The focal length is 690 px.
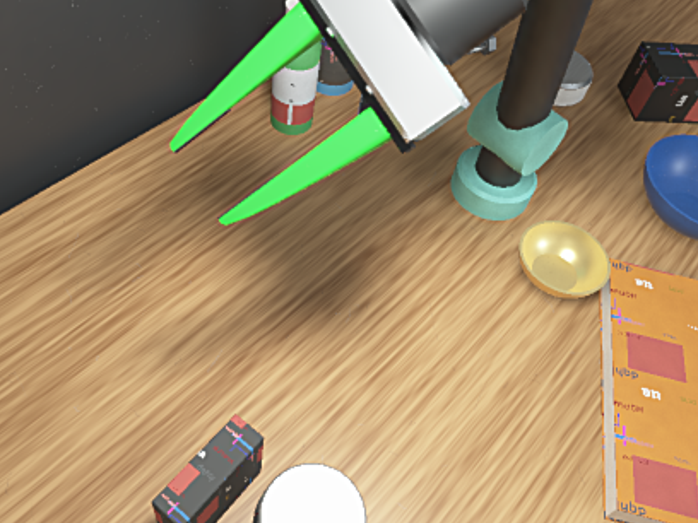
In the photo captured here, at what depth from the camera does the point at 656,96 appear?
2.694 ft

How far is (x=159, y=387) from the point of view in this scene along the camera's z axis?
56.5 centimetres

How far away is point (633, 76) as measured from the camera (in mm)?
853

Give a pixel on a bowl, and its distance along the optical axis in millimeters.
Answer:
(563, 258), 700 millimeters

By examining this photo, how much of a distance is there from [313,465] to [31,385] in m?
0.26

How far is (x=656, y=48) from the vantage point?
2.722 feet

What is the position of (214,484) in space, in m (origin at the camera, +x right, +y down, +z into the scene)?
(-0.088, 0.147, 0.455)

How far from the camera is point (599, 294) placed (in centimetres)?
68.3

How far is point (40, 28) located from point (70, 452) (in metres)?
0.36

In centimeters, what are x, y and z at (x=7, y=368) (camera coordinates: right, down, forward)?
(-27.8, 8.7, 55.7)

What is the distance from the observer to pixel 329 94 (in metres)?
0.81

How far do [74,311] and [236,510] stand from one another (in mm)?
224

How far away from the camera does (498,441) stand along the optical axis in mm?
578

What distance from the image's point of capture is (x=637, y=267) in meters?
0.68

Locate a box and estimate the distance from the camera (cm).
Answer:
(209, 484), 45.5 cm
